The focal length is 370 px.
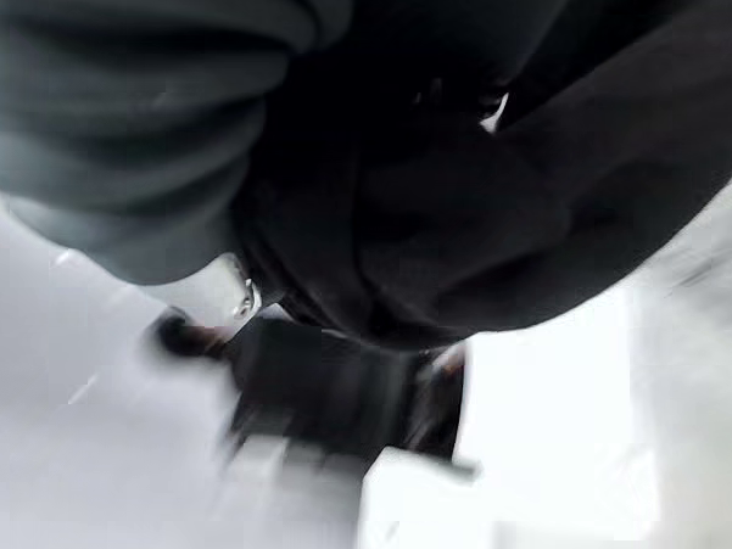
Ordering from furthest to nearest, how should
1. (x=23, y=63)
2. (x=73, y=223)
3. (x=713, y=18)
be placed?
(x=713, y=18) → (x=73, y=223) → (x=23, y=63)

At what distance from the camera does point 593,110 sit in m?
0.085

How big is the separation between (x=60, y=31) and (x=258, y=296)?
0.272 feet

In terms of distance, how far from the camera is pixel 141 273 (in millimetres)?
91

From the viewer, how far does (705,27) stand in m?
0.102

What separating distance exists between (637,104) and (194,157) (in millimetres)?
93

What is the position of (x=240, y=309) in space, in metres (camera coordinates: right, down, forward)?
(-0.043, 0.012, 0.123)

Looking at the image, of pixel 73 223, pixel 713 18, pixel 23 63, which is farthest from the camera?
pixel 713 18

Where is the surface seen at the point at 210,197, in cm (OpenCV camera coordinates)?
(-3.4, -1.7, 8.0)

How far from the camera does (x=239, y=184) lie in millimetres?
83

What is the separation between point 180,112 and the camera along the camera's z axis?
58mm

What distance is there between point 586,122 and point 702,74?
0.037 meters

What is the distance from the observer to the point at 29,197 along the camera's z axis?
0.063m

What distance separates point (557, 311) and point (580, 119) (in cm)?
4.4

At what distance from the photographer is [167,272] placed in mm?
93

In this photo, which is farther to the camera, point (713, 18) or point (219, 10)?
point (713, 18)

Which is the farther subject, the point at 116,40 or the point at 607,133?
the point at 607,133

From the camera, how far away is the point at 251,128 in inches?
2.81

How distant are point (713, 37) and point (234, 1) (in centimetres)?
12.8

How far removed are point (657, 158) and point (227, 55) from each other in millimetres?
92

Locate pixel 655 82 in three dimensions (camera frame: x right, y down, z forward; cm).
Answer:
(6.2, -4.1, 8.2)

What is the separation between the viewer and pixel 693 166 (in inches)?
3.56

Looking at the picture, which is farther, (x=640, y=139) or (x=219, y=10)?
(x=640, y=139)
